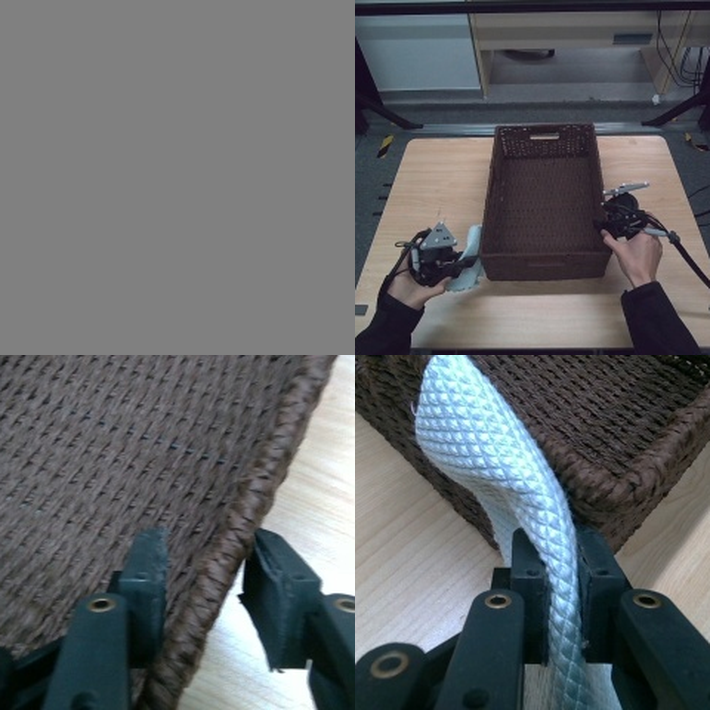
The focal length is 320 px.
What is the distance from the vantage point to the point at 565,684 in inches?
3.16

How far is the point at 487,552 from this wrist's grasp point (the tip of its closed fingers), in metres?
0.10

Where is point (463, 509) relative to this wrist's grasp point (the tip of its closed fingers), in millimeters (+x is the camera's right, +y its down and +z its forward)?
(-51, -23, 95)

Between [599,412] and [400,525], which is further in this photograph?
[599,412]

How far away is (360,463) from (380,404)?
0.193ft

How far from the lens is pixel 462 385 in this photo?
0.09m

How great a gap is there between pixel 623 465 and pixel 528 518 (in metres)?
0.17

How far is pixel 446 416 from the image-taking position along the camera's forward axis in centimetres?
8.8

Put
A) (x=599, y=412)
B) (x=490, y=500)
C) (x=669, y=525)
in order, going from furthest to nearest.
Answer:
1. (x=599, y=412)
2. (x=669, y=525)
3. (x=490, y=500)

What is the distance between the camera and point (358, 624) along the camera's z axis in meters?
0.18

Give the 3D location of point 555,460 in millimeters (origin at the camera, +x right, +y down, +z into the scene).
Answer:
(7, -21, 96)

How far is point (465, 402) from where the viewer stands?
0.09 meters

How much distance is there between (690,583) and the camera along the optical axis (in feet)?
0.68

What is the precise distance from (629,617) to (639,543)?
0.527ft

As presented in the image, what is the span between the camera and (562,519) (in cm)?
8.6

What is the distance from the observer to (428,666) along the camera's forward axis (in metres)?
0.06

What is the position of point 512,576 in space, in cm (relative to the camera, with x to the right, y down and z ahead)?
(-0.5, 1.1, 7.8)

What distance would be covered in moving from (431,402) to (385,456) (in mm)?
175

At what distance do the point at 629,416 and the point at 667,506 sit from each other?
8.3 cm

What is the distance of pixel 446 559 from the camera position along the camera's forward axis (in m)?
0.20

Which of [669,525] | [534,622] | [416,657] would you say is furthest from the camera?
[669,525]

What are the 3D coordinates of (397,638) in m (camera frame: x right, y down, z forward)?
(-0.078, 0.061, 0.181)

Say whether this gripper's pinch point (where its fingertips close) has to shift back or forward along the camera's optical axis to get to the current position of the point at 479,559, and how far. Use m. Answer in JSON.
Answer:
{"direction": "forward", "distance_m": 0.094}

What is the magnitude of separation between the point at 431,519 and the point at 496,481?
0.468 ft

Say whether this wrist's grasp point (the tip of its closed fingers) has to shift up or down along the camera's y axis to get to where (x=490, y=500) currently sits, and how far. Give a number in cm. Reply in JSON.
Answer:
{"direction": "up", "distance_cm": 1.8}

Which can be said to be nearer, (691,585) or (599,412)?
(691,585)

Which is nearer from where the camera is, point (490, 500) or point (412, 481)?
point (490, 500)
